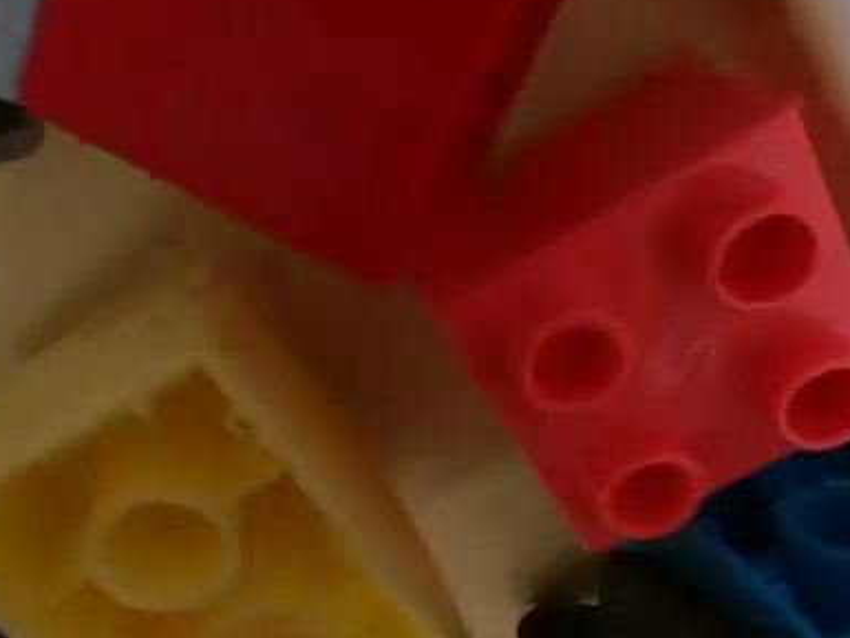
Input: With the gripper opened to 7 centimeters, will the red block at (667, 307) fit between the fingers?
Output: Yes
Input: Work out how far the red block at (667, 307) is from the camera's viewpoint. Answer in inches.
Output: About 2.9 inches.
